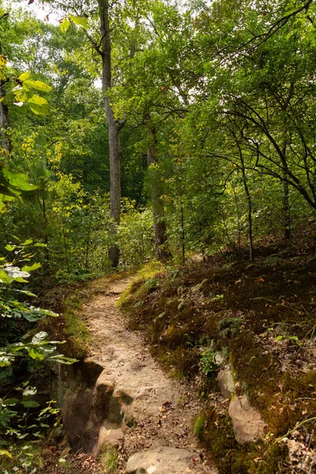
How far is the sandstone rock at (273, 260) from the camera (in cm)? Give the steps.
Opposite edges: (264, 261), (281, 259)
True size ≈ 29.2 cm
Size in pixels = √((281 - 264)² + (261 - 259)²) = 17 px
Focal length ≈ 290 px
Depth = focal length × true size / size in pixels = 290 × 29.2 / 17 = 498.1 cm
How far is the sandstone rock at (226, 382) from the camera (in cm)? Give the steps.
Opposite edges: (223, 369), (228, 398)
True size ≈ 30.1 cm
Size in pixels = √((228 - 223)² + (398 - 369)²) = 29 px
Depth = focal length × true size / size in pixels = 290 × 30.1 / 29 = 301.0 cm
